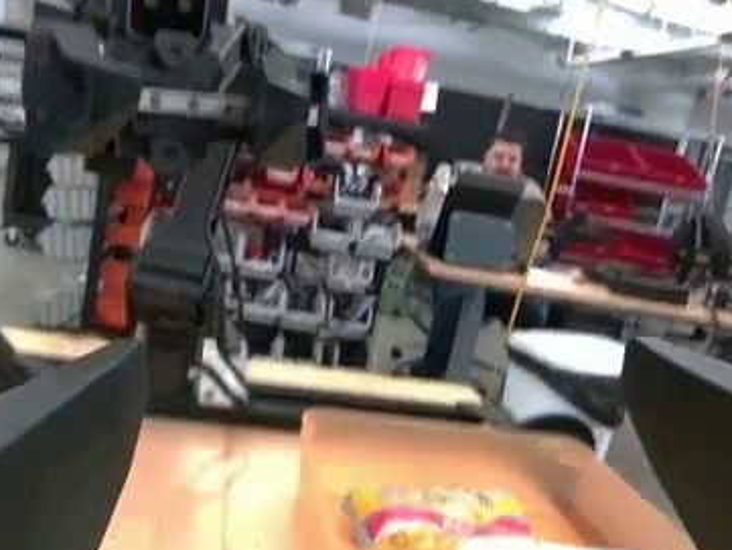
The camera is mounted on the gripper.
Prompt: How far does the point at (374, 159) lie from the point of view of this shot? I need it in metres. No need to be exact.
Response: Depth: 2.18 metres.

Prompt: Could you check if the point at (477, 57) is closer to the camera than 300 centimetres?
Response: no

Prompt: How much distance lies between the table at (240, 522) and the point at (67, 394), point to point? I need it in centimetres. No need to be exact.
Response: 44 centimetres or so.

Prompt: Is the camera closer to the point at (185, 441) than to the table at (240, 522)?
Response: no

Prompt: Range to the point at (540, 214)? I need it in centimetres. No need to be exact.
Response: 230 centimetres or so.

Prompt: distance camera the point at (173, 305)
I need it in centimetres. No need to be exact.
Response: Looks like 59 centimetres.

